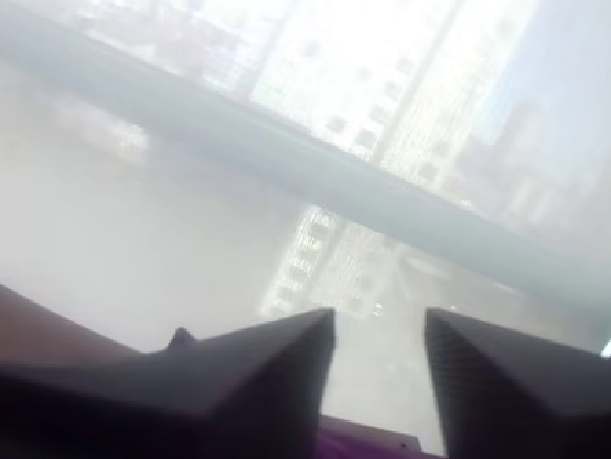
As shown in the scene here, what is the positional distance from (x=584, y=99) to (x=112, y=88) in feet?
1.692

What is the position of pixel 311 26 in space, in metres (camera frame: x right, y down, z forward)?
(0.002, -0.196, 0.431)

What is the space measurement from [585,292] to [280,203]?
1.349 ft

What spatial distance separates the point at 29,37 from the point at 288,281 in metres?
0.401

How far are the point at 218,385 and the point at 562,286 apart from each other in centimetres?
59.2

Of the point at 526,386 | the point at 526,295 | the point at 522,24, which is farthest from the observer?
the point at 526,295

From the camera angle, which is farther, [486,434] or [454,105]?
[454,105]

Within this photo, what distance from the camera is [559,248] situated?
517 millimetres

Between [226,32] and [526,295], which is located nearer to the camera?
[226,32]

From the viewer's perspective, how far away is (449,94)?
1.490 feet

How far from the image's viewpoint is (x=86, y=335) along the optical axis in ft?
1.205

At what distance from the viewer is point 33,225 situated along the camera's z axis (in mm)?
490

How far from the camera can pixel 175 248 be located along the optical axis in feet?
1.671

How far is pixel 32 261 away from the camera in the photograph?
50.2 centimetres

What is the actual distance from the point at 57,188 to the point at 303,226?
283mm

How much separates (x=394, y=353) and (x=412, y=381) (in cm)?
5.4

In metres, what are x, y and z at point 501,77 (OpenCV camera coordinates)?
(0.202, -0.158, 0.446)

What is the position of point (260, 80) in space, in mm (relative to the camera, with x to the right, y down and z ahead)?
(-47, -145, 450)

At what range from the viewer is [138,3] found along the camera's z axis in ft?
1.372

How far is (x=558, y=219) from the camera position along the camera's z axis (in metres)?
0.504

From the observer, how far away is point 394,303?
0.540 m

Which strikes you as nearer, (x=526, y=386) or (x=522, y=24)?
(x=526, y=386)

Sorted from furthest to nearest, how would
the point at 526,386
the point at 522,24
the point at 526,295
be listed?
the point at 526,295, the point at 522,24, the point at 526,386
